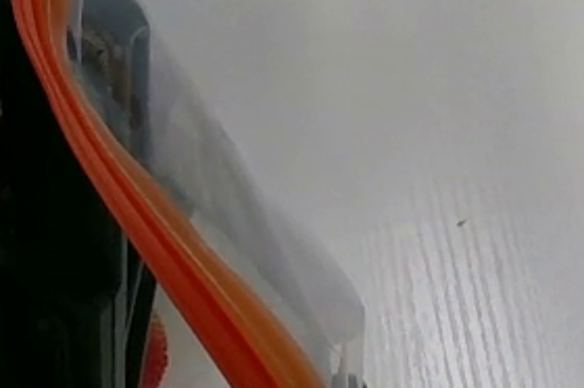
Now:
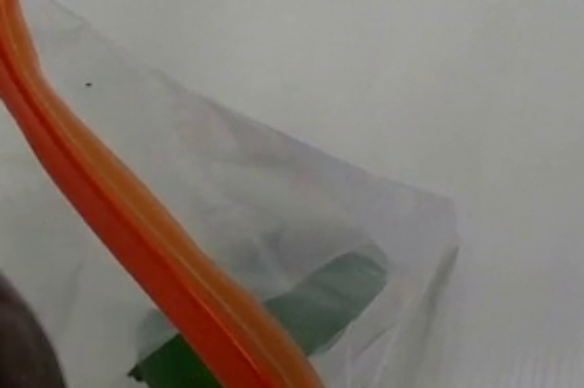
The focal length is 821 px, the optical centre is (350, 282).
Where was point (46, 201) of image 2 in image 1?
out of view
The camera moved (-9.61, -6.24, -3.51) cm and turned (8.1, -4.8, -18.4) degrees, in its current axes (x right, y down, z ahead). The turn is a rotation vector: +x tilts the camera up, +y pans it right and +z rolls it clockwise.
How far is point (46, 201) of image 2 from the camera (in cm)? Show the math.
Same point in image 1: out of view, so can't triangulate
Depth by eye: about 33.1 cm
